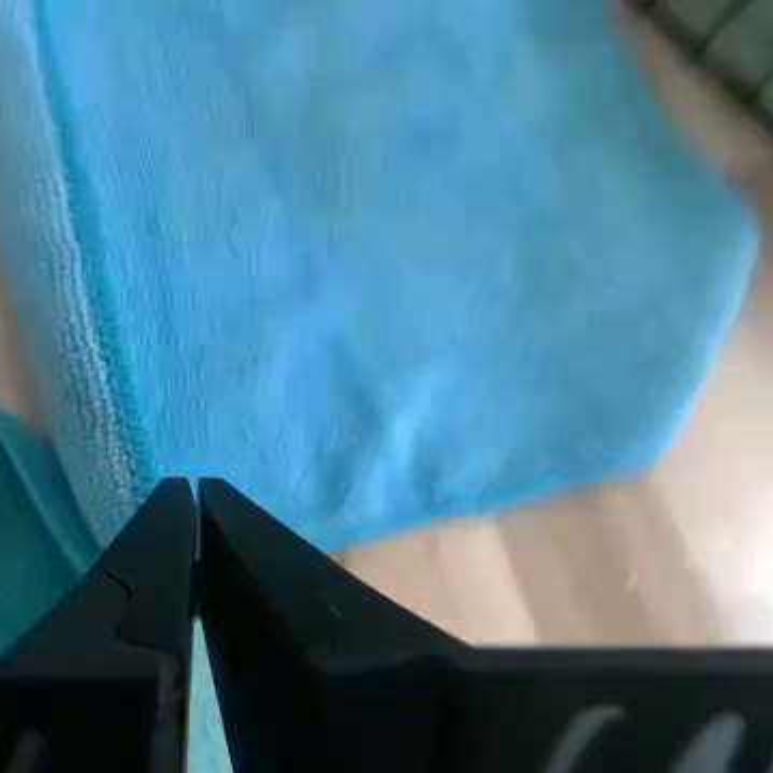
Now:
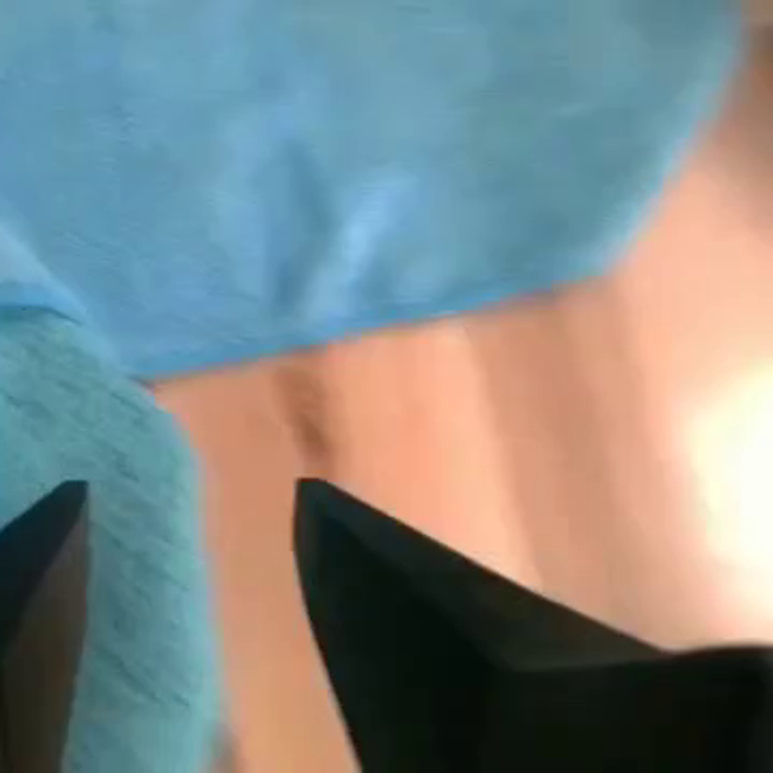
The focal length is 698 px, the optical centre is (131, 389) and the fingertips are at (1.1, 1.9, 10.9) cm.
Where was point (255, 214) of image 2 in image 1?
[301, 410]
